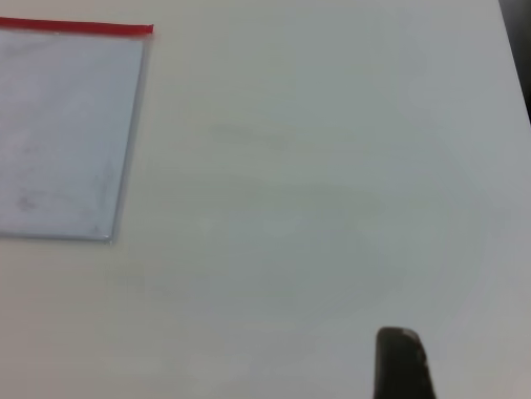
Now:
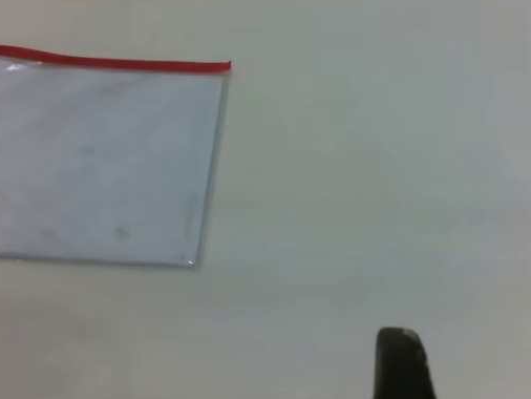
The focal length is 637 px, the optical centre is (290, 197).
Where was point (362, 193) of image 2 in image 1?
[290, 165]
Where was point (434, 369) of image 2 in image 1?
[360, 344]
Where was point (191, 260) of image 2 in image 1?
[106, 234]
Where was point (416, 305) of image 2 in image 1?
[342, 279]
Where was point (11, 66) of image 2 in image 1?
out of view
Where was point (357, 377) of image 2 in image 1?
[280, 354]
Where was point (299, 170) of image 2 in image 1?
[224, 141]
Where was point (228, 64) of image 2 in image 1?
[150, 27]
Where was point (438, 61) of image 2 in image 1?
[369, 32]
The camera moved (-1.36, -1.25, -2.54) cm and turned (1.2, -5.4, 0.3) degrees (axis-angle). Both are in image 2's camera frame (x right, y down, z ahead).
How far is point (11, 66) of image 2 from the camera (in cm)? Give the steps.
Match in image 1: out of view, so can't triangulate
Depth ≈ 66.1 cm
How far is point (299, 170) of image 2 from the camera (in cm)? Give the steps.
Match in image 1: (224, 141)
Lens distortion: small
With the camera's turn undone = (224, 141) rotated by (-1.2, 5.4, -0.3) degrees = (284, 155)
Parallax in x = 284 - 299 = -15 px
Pixels from centre = 284 - 290 = -6 px
Depth = (focal length × move right - pixels from centre × move ahead) / parallax = (637 × (-1.36) - (-6) × (-2.54)) / (-15) = (-866.32 - 15.24) / (-15) = -881.56 / (-15) = 58.8 cm
